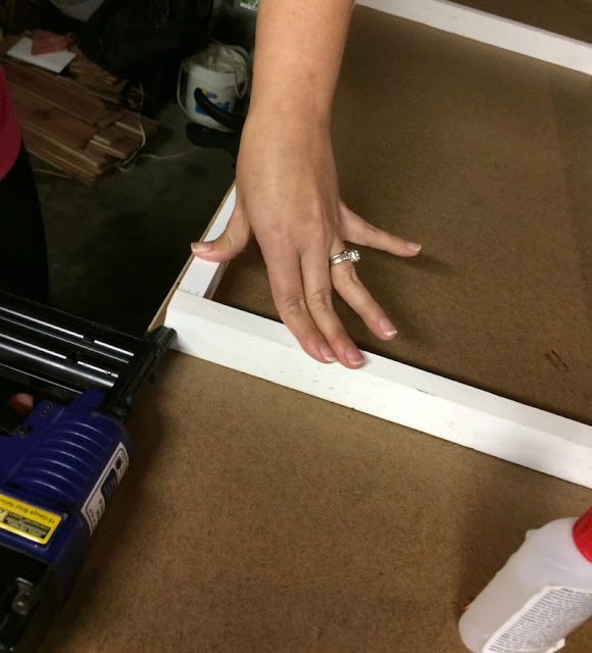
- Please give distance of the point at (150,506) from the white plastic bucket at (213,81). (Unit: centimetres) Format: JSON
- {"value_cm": 173}
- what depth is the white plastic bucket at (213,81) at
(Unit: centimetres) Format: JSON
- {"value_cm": 265}
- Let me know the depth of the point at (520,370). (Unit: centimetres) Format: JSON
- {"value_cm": 130}
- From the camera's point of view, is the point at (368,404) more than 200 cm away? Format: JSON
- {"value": false}
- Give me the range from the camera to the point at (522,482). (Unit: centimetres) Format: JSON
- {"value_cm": 124}
